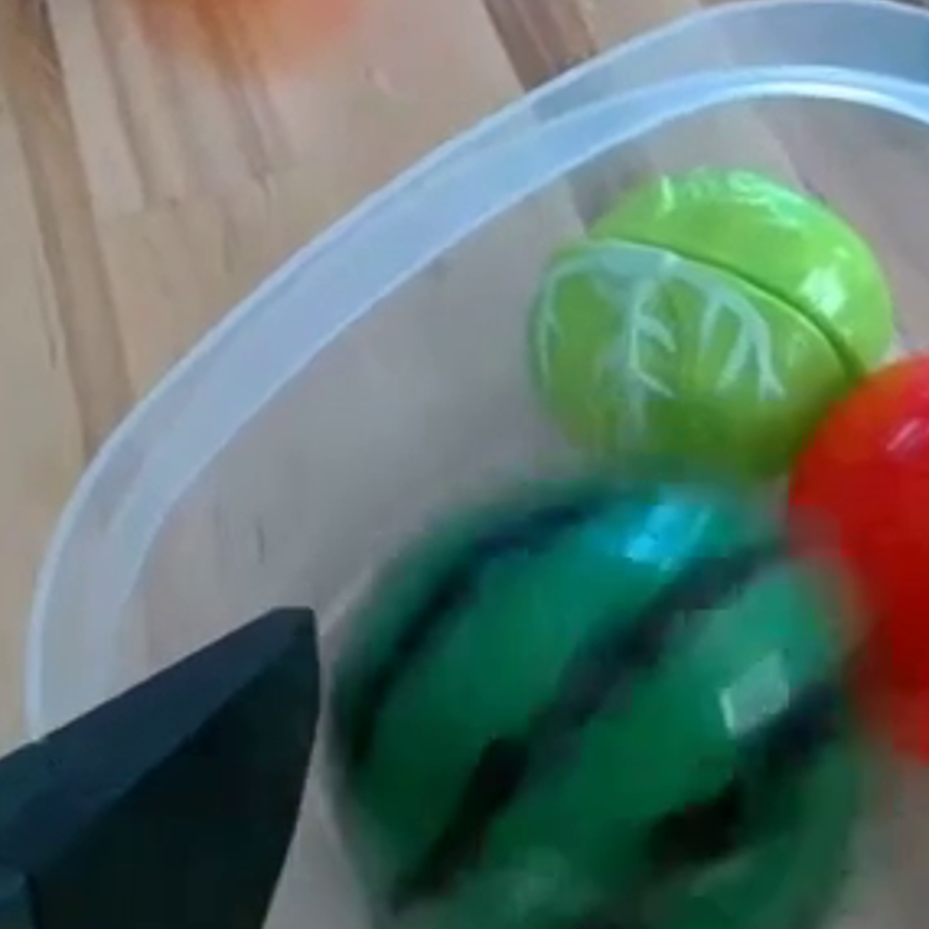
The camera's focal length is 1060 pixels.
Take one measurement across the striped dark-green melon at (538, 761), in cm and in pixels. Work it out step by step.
Real span ≈ 5.1 cm
Edges: (336, 777), (849, 737)
Apparent span = √((849 - 336)² + (777 - 737)²) = 515 px
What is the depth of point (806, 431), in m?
0.131
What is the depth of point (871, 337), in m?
0.136
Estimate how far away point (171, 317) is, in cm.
18.7
